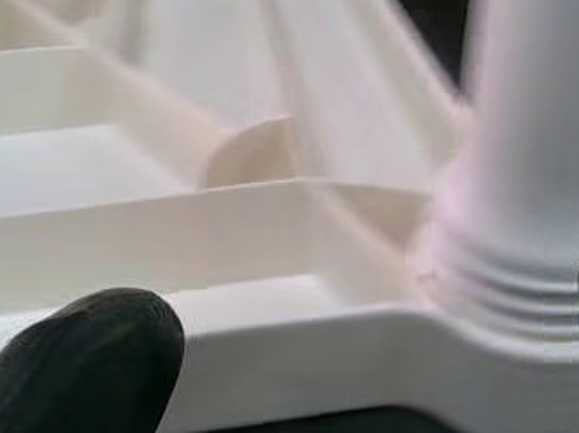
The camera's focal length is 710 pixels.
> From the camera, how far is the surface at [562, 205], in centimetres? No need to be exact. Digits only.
13
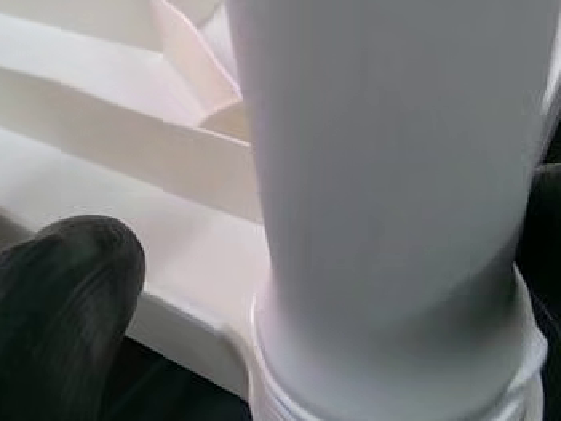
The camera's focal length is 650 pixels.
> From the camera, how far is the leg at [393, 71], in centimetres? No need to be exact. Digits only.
6
